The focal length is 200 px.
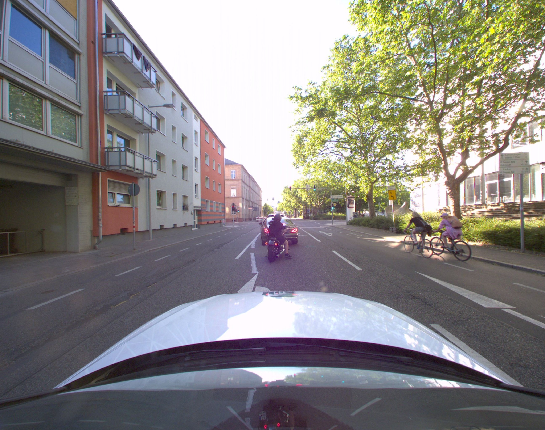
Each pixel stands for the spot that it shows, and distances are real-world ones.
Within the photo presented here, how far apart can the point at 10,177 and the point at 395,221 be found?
20.1 meters

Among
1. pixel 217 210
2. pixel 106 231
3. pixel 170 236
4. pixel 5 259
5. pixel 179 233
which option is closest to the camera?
pixel 5 259

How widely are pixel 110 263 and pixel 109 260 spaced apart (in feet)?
1.77

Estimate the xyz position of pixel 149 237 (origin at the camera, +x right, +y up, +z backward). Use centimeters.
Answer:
(-809, -147, -1303)

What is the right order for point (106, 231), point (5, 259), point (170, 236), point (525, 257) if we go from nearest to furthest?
point (525, 257)
point (5, 259)
point (106, 231)
point (170, 236)

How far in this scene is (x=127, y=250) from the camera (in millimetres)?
9471

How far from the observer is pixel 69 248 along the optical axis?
8879 millimetres

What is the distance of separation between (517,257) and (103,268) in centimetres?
1331

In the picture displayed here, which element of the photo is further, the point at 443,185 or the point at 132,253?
the point at 443,185

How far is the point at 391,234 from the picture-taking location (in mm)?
14178

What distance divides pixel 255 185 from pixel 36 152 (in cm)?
7003

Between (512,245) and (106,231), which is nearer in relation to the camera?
(512,245)

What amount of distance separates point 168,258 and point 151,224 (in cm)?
715

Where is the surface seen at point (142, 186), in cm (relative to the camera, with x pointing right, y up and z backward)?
(-838, 171, -1278)

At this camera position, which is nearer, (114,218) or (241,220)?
(114,218)

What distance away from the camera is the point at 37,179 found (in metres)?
7.84

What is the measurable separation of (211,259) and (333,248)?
5185mm

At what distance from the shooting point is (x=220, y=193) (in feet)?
97.5

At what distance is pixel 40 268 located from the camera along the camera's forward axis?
6437 millimetres

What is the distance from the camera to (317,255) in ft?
24.7

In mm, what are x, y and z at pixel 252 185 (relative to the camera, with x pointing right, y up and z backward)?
(-7835, 9213, -66944)

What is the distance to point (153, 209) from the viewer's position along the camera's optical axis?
45.4 ft

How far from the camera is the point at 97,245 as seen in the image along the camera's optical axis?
31.4ft
